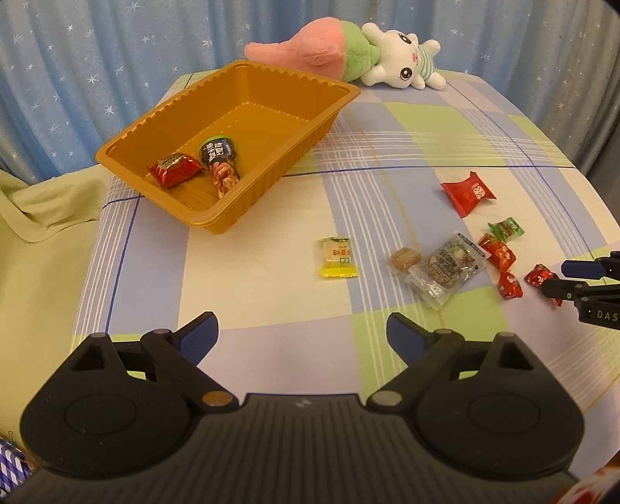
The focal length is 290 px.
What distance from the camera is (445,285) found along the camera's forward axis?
0.716 ft

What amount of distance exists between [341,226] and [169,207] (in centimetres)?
15.9

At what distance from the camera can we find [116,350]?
2.92 inches

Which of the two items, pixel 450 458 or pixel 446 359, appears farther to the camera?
pixel 446 359

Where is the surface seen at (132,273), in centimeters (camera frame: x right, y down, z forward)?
(-16.9, 2.8, 25.0)

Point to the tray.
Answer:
[317, 128]

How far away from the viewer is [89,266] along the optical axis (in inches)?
10.01

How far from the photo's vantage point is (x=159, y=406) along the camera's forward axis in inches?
2.06

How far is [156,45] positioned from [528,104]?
1.15m

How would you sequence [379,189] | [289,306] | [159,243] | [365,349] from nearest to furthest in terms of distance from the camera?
1. [365,349]
2. [289,306]
3. [159,243]
4. [379,189]

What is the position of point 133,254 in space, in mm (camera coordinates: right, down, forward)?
(-176, 9, 262)

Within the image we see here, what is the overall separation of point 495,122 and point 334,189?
15.45 inches

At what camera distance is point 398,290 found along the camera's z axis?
239 mm

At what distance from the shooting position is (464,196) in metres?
0.29

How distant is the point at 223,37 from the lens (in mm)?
550

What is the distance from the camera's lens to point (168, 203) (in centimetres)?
21.5

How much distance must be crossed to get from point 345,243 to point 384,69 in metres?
0.38

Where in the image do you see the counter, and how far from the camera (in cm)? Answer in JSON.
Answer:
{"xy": [271, 295], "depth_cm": 23.8}

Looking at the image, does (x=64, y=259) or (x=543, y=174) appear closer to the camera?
(x=543, y=174)
